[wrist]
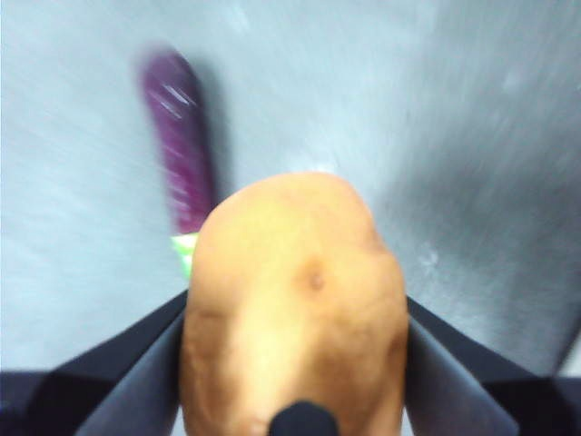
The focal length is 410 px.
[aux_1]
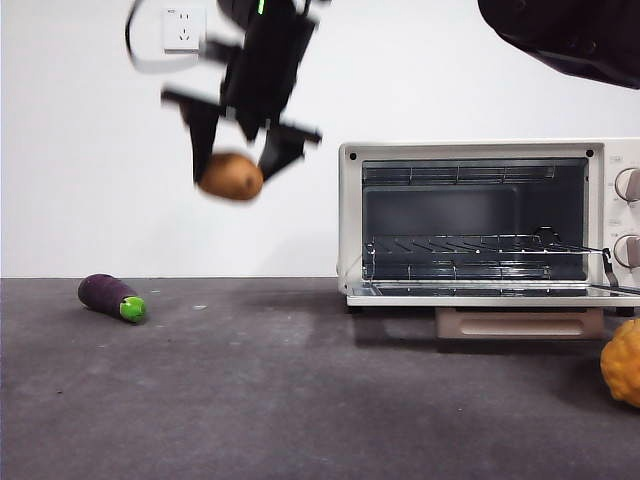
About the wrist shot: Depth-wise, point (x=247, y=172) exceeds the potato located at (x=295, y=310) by 23 cm.
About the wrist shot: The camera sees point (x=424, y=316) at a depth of 11 cm.
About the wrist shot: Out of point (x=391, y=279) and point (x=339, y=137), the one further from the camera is point (x=339, y=137).
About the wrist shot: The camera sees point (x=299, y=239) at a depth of 9 cm.
